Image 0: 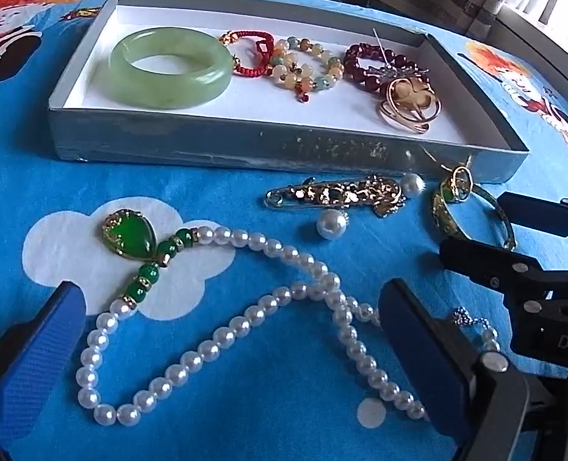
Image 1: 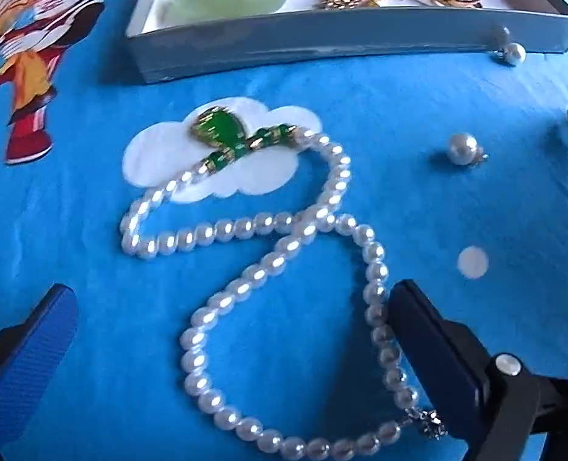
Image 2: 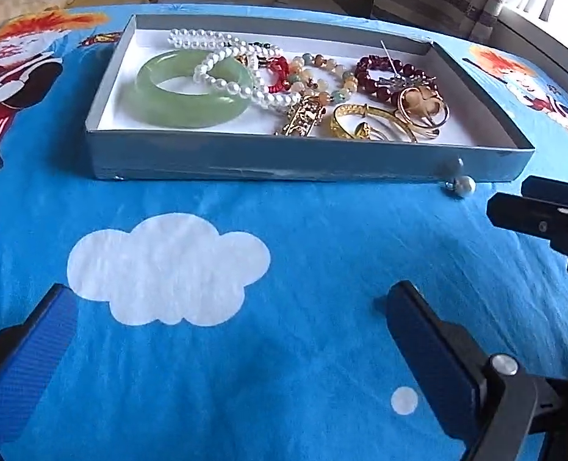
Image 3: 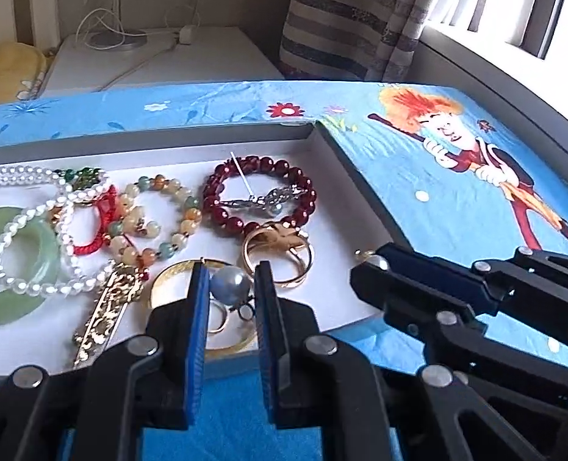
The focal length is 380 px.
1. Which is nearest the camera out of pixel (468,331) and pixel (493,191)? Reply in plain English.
Between pixel (493,191) and pixel (468,331), the nearer to the camera turns out to be pixel (468,331).
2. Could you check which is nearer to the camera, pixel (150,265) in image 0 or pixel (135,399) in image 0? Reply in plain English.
Weighing pixel (150,265) in image 0 against pixel (135,399) in image 0 for camera distance, the nearer is pixel (135,399) in image 0.
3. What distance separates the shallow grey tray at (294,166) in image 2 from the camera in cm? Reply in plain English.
The photo places the shallow grey tray at (294,166) in image 2 at a depth of 19.3 cm.
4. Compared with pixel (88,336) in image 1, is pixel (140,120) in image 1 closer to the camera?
no
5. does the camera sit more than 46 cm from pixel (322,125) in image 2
no
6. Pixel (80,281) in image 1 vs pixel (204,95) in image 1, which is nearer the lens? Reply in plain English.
When pixel (80,281) in image 1 and pixel (204,95) in image 1 are compared by distance to the camera, the closer is pixel (80,281) in image 1.
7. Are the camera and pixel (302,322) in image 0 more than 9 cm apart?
yes
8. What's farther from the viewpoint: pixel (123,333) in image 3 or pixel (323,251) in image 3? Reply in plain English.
Depth comparison of pixel (123,333) in image 3 and pixel (323,251) in image 3: the farther is pixel (323,251) in image 3.
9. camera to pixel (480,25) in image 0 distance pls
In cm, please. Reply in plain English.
The z-distance from the camera to pixel (480,25) in image 0 is 59.7 cm.
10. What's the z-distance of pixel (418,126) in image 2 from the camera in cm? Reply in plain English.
The camera is separated from pixel (418,126) in image 2 by 24.8 cm.
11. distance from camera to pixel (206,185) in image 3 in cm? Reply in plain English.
Pixel (206,185) in image 3 sits 26.0 cm from the camera.
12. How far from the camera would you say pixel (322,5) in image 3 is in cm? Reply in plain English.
Pixel (322,5) in image 3 appears at a camera distance of 72.3 cm.
